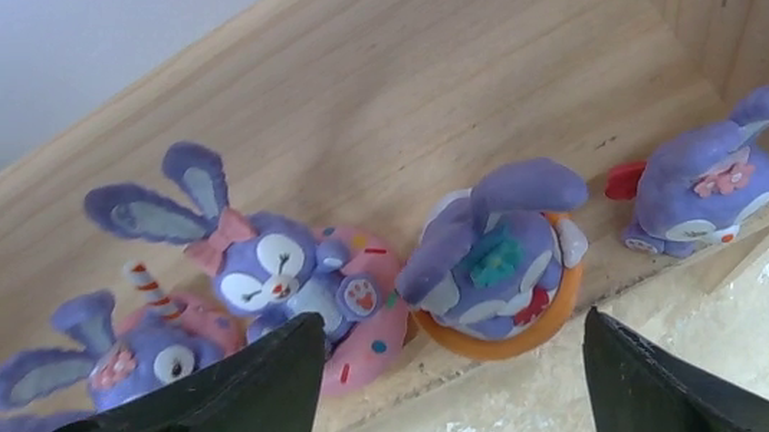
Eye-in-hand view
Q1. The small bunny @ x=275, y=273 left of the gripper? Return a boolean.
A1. True

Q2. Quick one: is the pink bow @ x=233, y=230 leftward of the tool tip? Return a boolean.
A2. True

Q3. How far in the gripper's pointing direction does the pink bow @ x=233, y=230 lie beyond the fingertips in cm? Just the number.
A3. 3.6

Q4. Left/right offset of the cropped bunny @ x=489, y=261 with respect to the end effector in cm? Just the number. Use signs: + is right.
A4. +0.9

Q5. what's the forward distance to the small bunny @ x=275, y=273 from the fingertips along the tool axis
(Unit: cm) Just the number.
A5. 3.0

